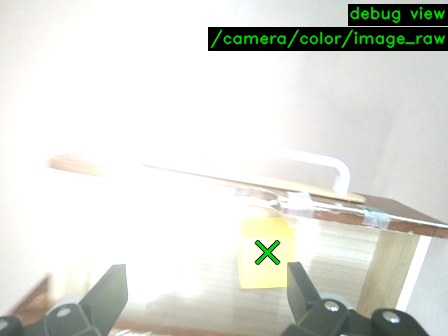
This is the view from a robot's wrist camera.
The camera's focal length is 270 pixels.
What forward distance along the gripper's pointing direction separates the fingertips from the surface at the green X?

About 6.2 cm

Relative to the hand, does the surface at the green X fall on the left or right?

Right

